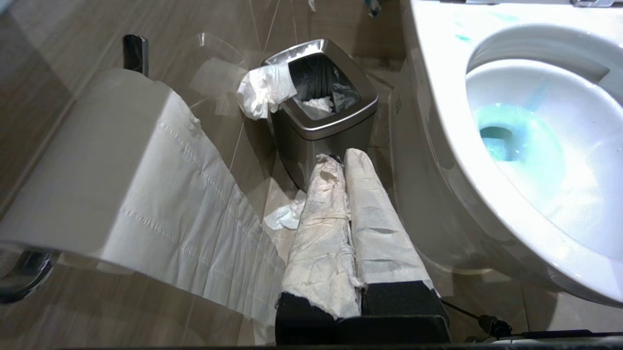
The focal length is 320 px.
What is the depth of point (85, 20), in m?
0.235
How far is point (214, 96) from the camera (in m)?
0.477
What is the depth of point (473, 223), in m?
0.404
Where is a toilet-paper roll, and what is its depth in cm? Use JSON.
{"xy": [98, 160], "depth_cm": 16.2}
